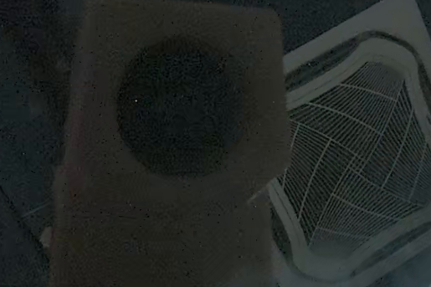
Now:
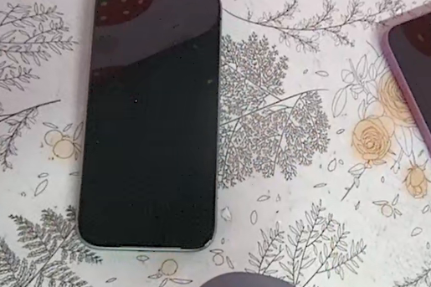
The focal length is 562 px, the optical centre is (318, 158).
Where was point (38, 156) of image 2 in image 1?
out of view
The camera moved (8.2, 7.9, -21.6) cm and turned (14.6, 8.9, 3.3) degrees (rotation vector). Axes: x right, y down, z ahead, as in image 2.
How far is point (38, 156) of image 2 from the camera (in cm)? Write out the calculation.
In image 1: out of view, so can't triangulate
Depth by eye ≈ 28.2 cm
